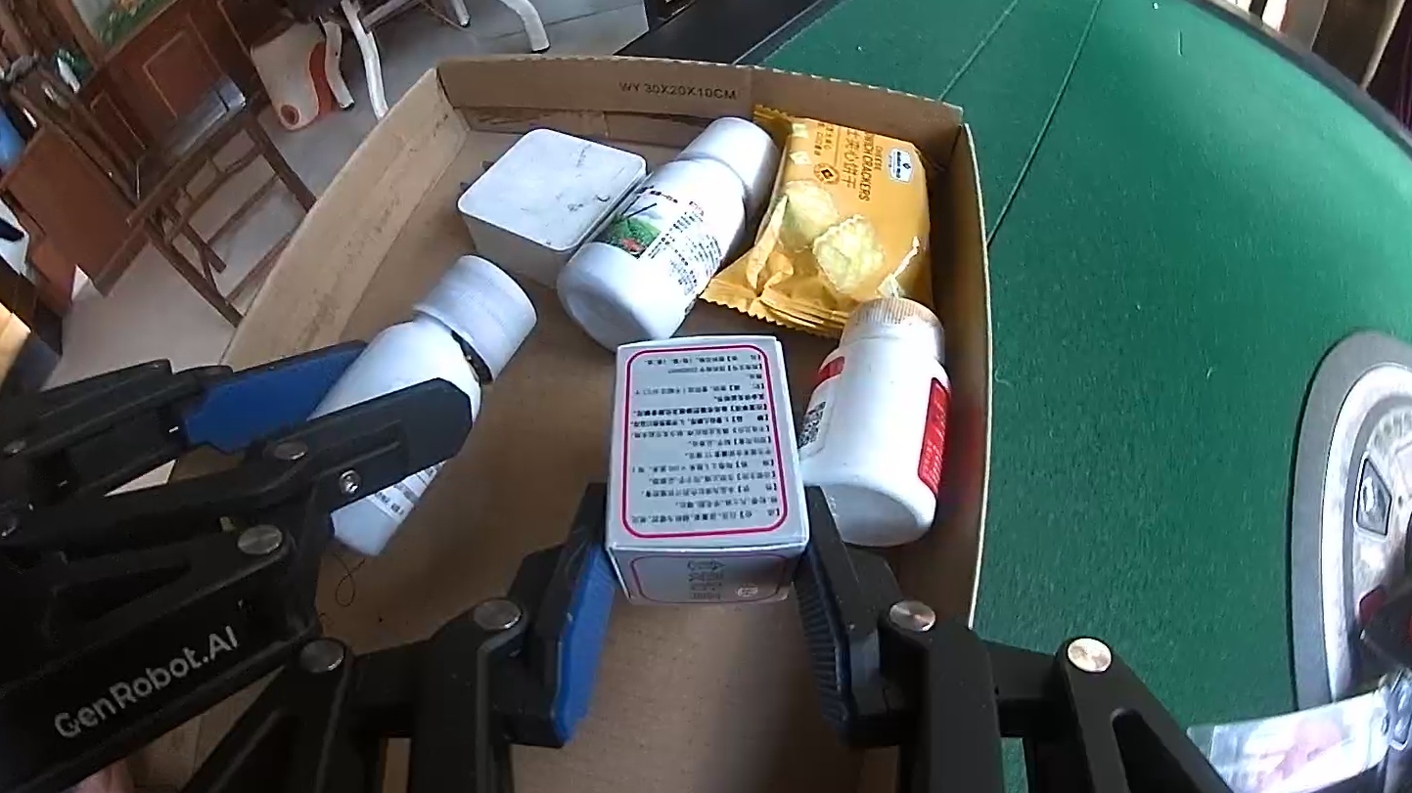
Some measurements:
- grip width for the small carton: 1.3 in
- measured depth of the small carton: 4.2 in
- front-most of the cardboard box, the red-label bottle: the red-label bottle
- the small carton major axis length: 2.1 in
- Euclidean the red-label bottle located at x=883, y=436–the cardboard box located at x=973, y=270: 2.2 in
- depth to the cracker packet: 6.4 in
